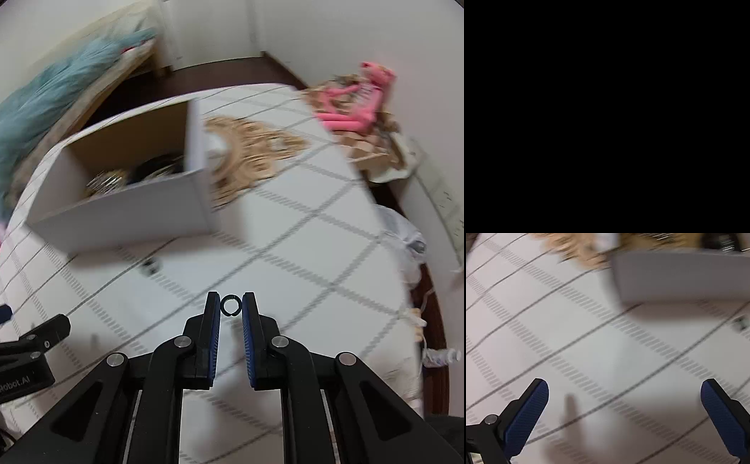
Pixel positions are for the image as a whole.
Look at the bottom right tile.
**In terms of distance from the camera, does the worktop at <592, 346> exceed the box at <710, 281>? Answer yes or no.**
Yes.

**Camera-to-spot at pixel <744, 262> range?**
It's 0.090 metres away.

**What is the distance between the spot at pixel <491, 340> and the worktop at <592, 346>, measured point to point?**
Around 0.110 metres, point to point.

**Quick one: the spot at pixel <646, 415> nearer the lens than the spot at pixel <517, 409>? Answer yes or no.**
No.

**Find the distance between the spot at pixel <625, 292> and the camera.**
About 0.138 metres from the camera.

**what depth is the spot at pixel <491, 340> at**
Somewhere near 0.168 metres.

